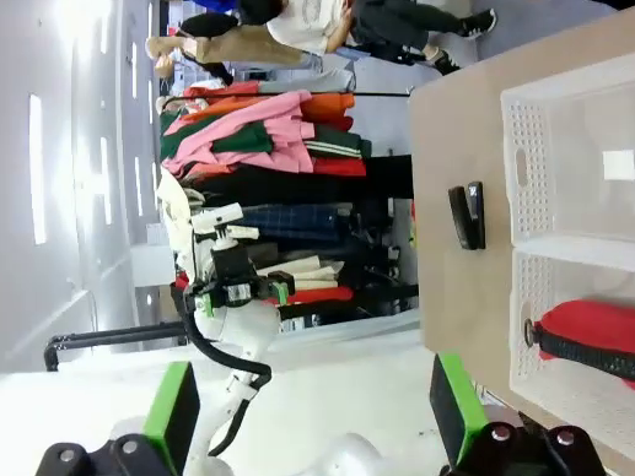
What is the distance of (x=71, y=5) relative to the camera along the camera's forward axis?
3512 millimetres

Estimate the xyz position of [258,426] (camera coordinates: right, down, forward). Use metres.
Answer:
(-0.235, 0.760, 1.678)

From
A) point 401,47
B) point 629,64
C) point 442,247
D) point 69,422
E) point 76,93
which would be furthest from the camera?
point 76,93

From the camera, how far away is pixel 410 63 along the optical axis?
2.22 m

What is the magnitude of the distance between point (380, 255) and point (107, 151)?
333.9 centimetres

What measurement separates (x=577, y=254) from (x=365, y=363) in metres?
1.55

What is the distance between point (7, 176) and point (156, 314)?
10.542 feet

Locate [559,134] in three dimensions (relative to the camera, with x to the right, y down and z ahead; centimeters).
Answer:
(33.3, -14.3, 54.1)

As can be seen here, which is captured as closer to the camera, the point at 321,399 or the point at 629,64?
the point at 629,64

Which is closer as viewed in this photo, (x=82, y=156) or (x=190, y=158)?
(x=190, y=158)

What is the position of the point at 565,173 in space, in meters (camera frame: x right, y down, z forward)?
(0.338, -0.088, 0.540)

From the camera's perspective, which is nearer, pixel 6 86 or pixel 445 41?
pixel 445 41

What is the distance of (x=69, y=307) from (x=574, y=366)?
3.69m

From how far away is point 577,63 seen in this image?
48.2cm

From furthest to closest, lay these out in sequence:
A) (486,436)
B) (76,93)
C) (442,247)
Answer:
(76,93) → (442,247) → (486,436)

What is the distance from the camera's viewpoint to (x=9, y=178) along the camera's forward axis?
2455 millimetres

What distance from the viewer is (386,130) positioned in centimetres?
307.2

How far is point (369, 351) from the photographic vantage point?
200.7cm

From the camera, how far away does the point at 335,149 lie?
1876mm

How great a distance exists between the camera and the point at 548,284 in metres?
0.58

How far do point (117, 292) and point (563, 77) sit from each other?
495.5 centimetres

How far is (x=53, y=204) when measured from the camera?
322.3 cm

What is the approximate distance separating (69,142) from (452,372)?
14.156 feet
